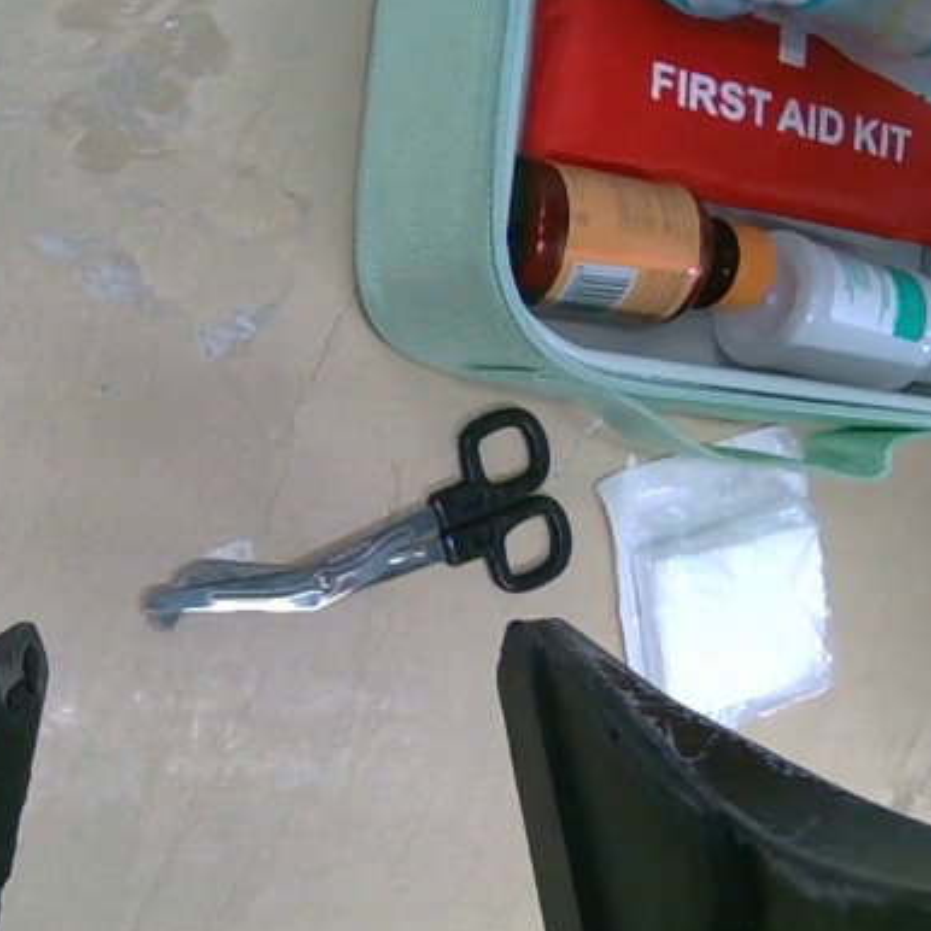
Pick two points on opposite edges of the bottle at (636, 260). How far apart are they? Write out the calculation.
True span ~ 4.1 cm
Edges: (625, 321), (651, 184)
Apparent span = sqrt((651 - 625)**2 + (321 - 184)**2) = 139 px
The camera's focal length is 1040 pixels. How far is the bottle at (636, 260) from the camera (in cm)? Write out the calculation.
Depth = focal length * true span / apparent span = 1040 * 4.1 / 139 = 30.7 cm
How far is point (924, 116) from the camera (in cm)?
37.5
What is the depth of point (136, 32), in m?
0.29
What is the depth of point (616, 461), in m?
0.37
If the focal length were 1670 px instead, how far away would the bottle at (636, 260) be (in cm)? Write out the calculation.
Depth = focal length * true span / apparent span = 1670 * 4.1 / 139 = 49.3 cm
